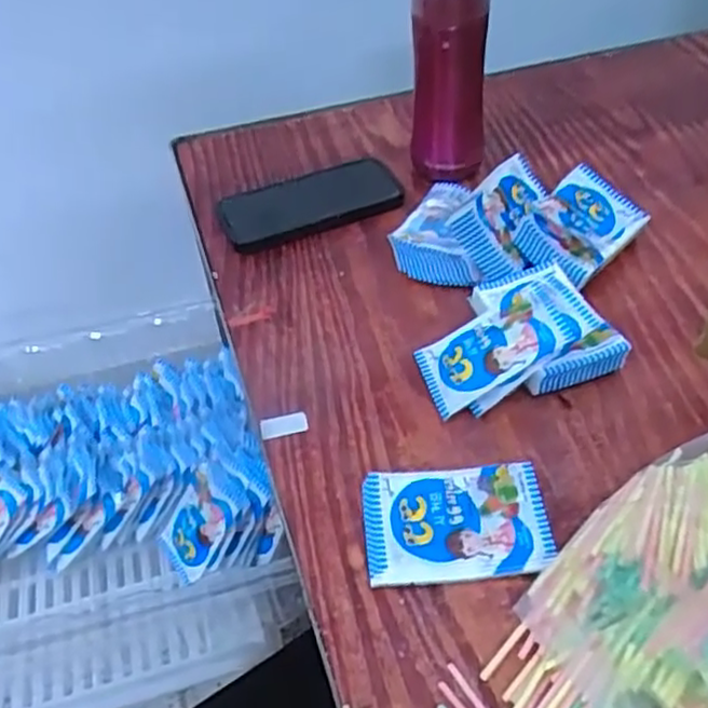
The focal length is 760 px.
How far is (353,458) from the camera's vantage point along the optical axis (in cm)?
50.3

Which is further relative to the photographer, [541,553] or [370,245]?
[370,245]

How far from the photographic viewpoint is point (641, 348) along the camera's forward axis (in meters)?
0.553

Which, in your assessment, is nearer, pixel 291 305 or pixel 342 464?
pixel 342 464

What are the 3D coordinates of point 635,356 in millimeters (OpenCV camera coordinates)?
(201, 2, 540)

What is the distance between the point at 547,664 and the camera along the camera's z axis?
388mm

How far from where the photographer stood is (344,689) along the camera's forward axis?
0.395 m

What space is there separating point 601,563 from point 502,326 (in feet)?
0.620

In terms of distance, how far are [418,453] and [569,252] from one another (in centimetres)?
21.8

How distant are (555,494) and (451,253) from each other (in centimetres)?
22.9

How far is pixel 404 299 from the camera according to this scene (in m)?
0.608

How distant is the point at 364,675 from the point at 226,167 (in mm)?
618

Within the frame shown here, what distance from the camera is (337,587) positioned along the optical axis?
1.441ft

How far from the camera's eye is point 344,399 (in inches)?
21.52

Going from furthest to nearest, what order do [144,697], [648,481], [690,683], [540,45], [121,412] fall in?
[540,45] → [121,412] → [144,697] → [648,481] → [690,683]

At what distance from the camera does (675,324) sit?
1.882 ft

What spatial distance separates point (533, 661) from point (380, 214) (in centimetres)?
42.9

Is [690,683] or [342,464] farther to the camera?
[342,464]

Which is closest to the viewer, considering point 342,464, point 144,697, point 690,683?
point 690,683

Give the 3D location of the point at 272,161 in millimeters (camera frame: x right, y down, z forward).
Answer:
(-92, -218, 857)

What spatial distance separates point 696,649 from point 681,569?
0.129 ft

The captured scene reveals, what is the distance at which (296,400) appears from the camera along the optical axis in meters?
0.553

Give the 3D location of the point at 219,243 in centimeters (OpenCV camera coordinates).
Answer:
(-12.0, -9.9, 67.6)
